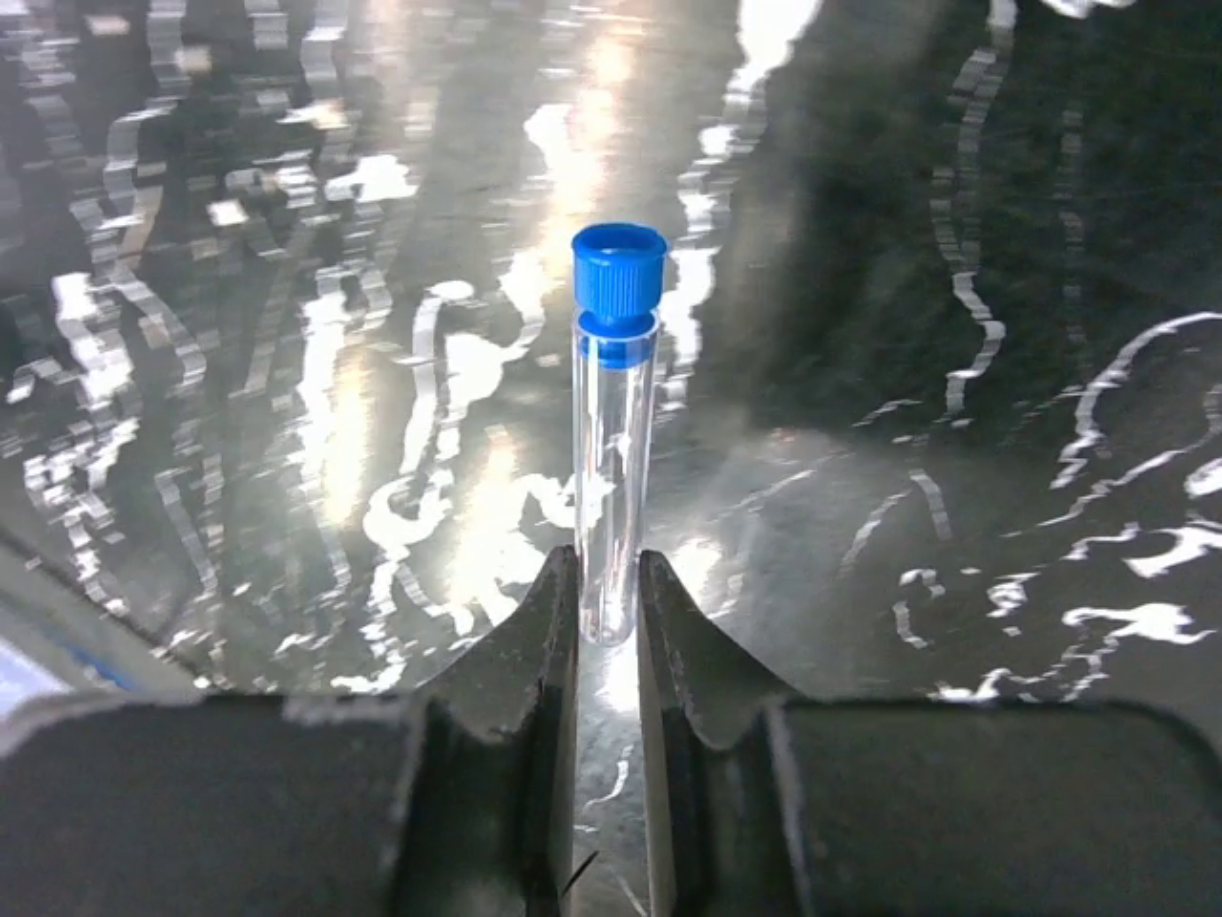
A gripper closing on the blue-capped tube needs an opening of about 13 millimetres.
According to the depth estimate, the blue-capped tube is 98 millimetres from the camera.
